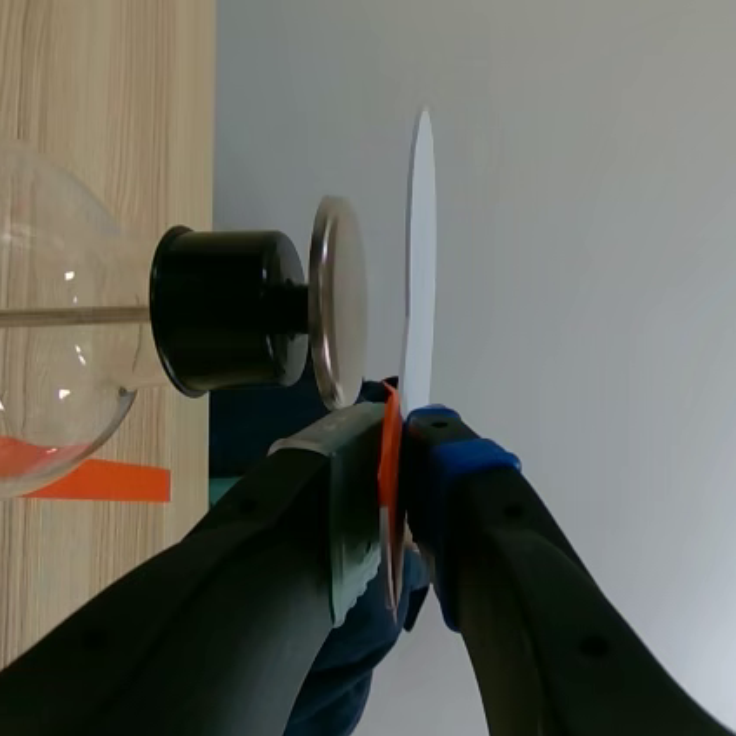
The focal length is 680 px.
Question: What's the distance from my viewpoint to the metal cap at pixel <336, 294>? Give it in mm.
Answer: 148 mm.

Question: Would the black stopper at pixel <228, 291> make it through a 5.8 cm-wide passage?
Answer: Yes.

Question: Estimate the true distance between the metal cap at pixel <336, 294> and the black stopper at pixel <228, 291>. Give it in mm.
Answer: 22 mm.

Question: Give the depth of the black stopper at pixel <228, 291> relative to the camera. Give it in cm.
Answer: 14.0 cm.

